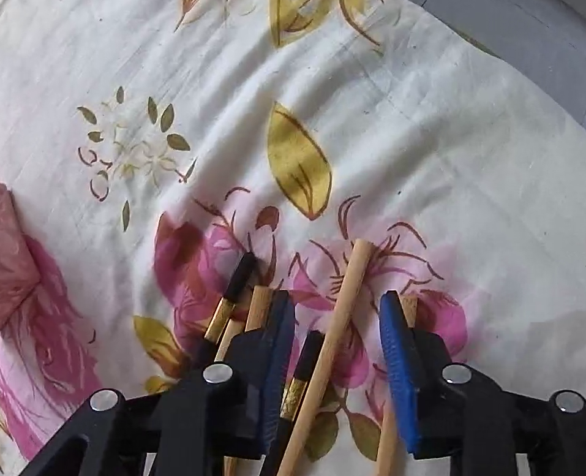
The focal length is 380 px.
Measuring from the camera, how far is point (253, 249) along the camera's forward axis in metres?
0.159

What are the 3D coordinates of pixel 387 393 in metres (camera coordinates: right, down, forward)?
(0.039, 0.068, 0.150)

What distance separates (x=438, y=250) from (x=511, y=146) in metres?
0.057

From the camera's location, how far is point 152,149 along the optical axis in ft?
0.549

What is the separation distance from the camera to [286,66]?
15.6 cm

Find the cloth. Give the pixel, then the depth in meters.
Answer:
[460,152], 0.145 meters

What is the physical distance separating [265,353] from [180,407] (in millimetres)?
27

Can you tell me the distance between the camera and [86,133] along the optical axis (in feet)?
0.572

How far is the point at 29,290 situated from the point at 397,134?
20.9 centimetres

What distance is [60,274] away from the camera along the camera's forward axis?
0.175m

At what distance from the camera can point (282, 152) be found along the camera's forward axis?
0.157 meters

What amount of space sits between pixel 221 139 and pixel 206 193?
0.079 ft

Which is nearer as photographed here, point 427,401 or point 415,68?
point 427,401

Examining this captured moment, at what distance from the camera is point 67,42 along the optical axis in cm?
17.9

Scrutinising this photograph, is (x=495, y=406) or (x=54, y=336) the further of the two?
(x=54, y=336)

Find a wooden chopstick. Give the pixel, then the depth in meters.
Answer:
(331, 350), 0.149 meters

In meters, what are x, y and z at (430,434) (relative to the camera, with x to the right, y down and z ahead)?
(0.027, 0.041, 0.066)

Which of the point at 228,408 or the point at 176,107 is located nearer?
the point at 228,408

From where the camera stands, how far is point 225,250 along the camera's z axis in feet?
0.522
